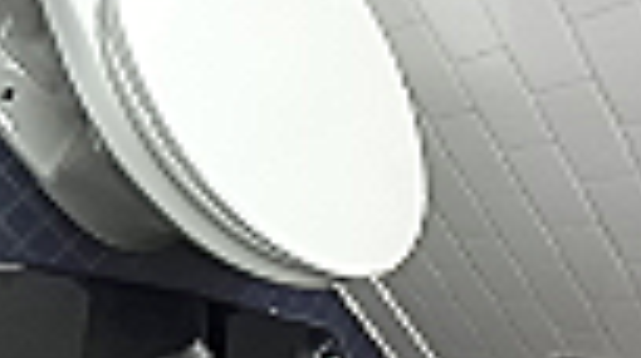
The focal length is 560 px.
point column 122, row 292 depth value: 27.0 inches
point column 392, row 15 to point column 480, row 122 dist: 7.8 inches
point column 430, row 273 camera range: 42.7 inches
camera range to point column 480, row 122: 32.3 inches
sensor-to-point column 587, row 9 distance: 25.9 inches
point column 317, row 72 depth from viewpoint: 25.0 inches
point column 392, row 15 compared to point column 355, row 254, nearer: point column 355, row 254
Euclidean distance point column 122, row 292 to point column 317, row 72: 14.2 inches
